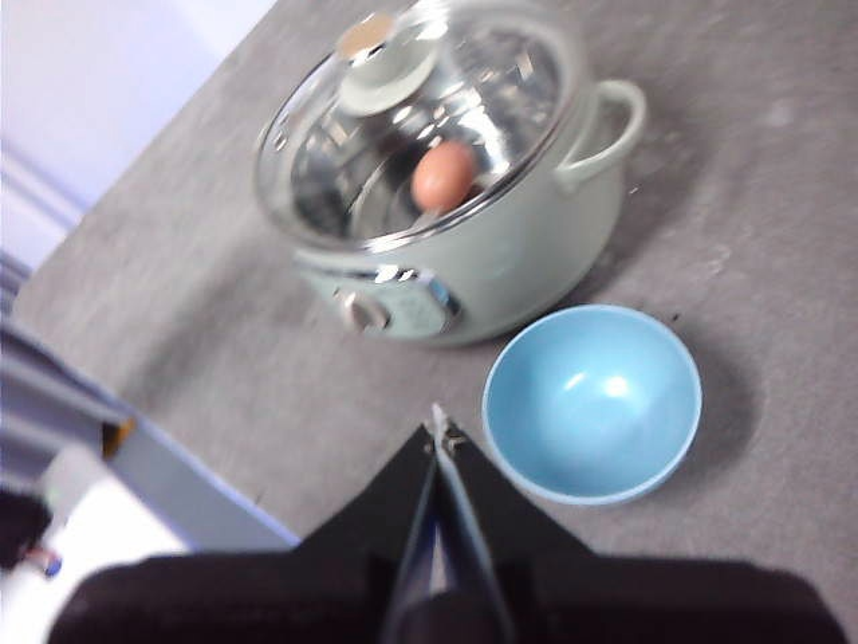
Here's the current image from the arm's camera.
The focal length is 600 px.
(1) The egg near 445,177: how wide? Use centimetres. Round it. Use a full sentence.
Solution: Width-wise, the egg near 445,177 comes in at 4cm.
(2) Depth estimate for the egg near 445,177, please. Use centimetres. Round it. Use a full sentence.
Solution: From the lens, the egg near 445,177 is about 44cm away.
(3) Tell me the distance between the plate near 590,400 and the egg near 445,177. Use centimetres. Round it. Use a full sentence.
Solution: The plate near 590,400 and the egg near 445,177 are 19cm apart.
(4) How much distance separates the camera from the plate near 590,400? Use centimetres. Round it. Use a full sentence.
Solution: The plate near 590,400 is at a depth of 38cm.
